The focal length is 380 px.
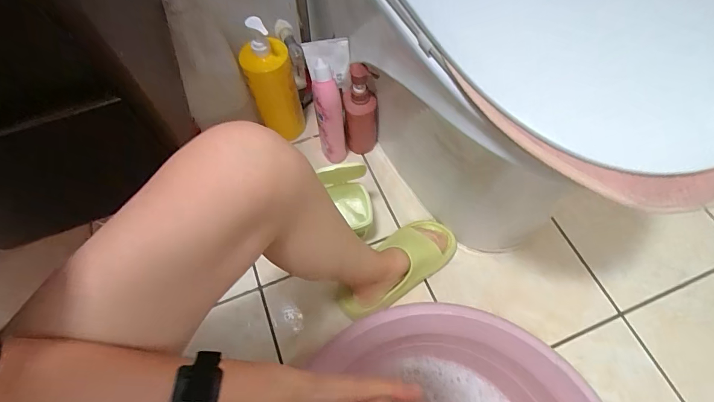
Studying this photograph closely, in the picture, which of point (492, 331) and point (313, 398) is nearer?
point (313, 398)

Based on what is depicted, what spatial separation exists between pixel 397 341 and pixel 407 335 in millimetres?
20

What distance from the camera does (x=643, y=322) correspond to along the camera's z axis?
709 mm

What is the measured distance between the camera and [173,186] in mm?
300

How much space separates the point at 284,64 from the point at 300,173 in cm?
46.4

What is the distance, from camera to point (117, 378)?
0.970ft

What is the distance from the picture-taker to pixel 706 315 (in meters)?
0.71

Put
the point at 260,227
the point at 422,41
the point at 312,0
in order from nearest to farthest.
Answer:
the point at 260,227, the point at 422,41, the point at 312,0

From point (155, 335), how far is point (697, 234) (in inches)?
38.25

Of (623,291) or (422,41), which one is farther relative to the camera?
(623,291)

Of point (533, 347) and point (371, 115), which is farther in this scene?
point (371, 115)

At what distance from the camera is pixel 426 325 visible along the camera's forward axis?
1.794 feet

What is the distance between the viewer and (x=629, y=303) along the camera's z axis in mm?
723

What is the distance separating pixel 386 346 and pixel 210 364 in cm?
31.4

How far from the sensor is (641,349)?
26.60 inches

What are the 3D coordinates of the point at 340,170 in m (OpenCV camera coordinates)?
(-0.033, -0.060, 0.746)

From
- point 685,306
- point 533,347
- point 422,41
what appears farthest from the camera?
point 685,306

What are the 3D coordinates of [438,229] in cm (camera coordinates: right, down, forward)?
(16.3, 5.8, 76.1)

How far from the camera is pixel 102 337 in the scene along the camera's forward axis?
31.2 centimetres

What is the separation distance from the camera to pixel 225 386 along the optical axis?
317mm

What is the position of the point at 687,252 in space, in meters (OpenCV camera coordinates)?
(0.663, 0.103, 0.759)

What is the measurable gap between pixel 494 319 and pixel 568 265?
0.867ft

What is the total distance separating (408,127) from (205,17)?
450 millimetres
